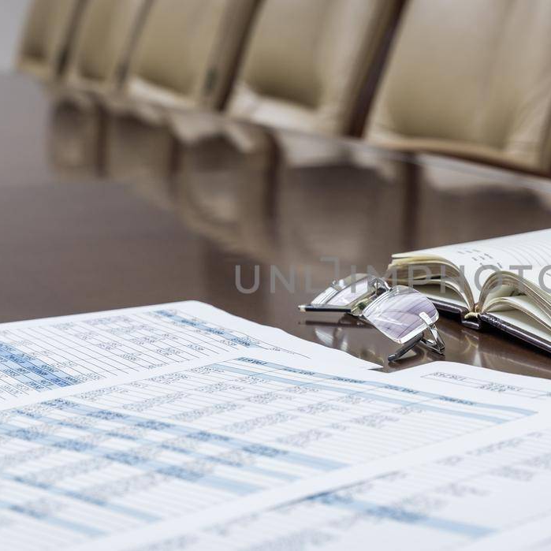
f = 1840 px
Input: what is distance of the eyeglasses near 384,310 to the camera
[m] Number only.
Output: 0.892
